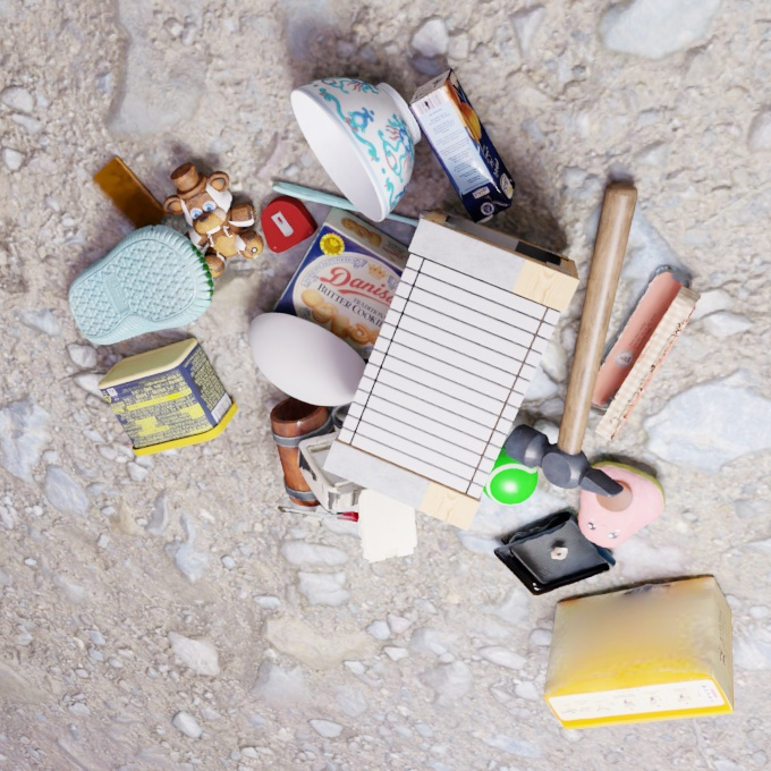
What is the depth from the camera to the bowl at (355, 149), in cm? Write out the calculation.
Edge pixels: (294, 89), (386, 218)
Physical span across the view ≈ 14.7 cm
Apparent span = √((386 - 294)² + (218 - 89)²) = 158 px
Focal length ≈ 1040 px
Distance = focal length · physical span / apparent span = 1040 · 14.7 / 158 = 96.8 cm
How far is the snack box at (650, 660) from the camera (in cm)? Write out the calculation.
Edge pixels: (550, 651), (733, 651)
Physical span across the view ≈ 20.9 cm
Apparent span = 733 - 550 = 183 px
Distance = focal length · physical span / apparent span = 1040 · 20.9 / 183 = 118.8 cm
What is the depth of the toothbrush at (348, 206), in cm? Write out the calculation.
Edge pixels: (271, 185), (418, 222)
Physical span across the view ≈ 15.4 cm
Apparent span = √((418 - 271)² + (222 - 185)²) = 152 px
Distance = focal length · physical span / apparent span = 1040 · 15.4 / 152 = 105.4 cm
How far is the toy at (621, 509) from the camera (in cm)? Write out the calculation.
Edge pixels: (612, 460), (612, 549)
Physical span across the view ≈ 9.7 cm
Apparent span = 549 - 460 = 89 px
Distance = focal length · physical span / apparent span = 1040 · 9.7 / 89 = 113.3 cm
